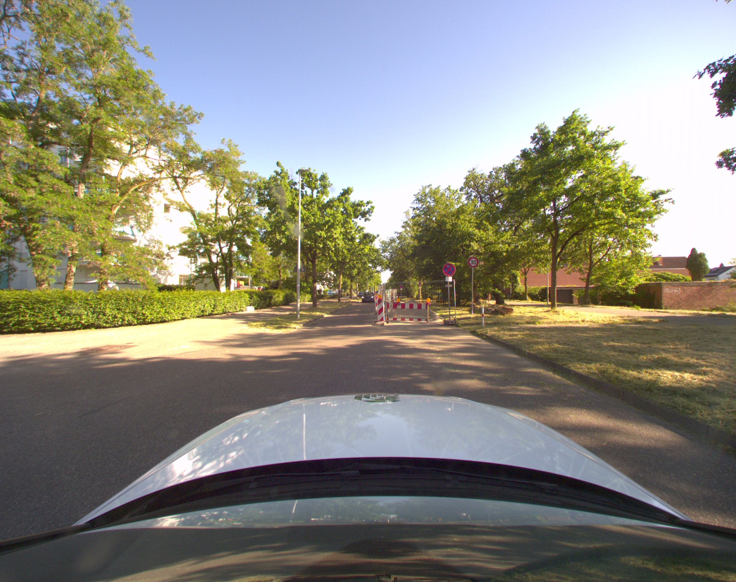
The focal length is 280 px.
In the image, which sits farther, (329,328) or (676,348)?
(329,328)

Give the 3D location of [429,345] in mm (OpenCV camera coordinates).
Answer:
(1581, 1580, 7778)

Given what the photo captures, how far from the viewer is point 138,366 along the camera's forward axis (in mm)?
6246

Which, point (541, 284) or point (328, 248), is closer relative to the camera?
point (328, 248)

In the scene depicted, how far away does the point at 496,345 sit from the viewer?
778 cm

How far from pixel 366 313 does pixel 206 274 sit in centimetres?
1558

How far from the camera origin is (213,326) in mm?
12662

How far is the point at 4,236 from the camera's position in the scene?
14.6 m

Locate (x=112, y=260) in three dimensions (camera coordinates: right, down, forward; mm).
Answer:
(-15579, -1720, 16447)

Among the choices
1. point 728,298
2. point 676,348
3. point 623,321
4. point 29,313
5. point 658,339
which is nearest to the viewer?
point 676,348

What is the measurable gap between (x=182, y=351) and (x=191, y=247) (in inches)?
780

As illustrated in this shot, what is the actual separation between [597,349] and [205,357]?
947 cm

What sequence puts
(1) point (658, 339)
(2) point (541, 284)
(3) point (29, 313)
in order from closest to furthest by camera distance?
(1) point (658, 339), (3) point (29, 313), (2) point (541, 284)

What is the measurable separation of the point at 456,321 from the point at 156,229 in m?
33.3

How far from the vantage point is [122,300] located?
38.4ft

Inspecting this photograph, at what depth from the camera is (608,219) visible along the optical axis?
15.5m

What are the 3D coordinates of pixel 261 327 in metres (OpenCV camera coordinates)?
(-5.15, 1.75, 12.73)

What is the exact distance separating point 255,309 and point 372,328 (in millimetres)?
15357

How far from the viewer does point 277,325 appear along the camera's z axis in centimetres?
1309

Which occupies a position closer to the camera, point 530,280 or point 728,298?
point 728,298

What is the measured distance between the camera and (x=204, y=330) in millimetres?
11710

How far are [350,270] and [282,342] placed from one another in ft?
104

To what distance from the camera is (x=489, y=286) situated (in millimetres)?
25136
